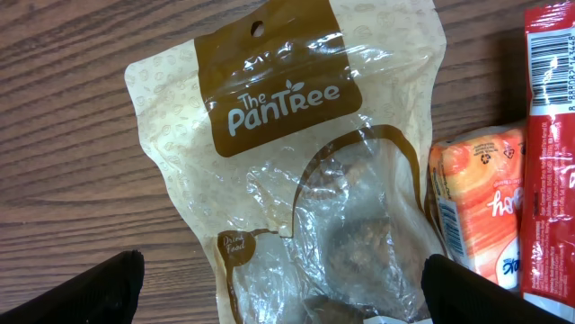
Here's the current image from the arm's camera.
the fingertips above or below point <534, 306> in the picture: above
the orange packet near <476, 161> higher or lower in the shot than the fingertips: higher
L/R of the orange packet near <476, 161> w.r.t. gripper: right
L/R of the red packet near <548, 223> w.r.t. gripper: right
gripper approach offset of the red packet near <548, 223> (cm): 3
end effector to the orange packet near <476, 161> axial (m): 0.05
